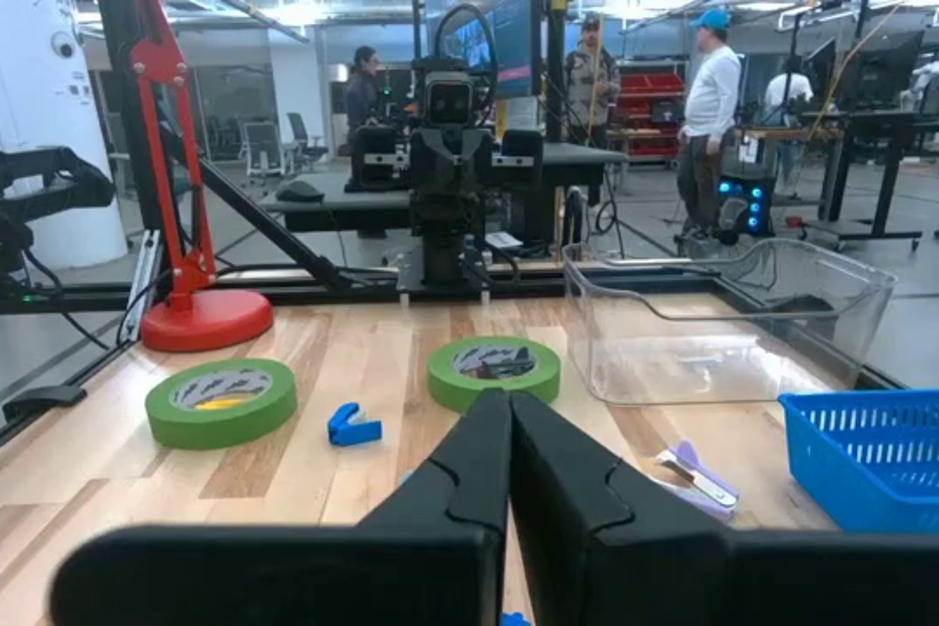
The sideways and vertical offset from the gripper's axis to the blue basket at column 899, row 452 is 29.9 cm right and 17.0 cm down.
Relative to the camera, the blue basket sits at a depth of 38.9 cm.
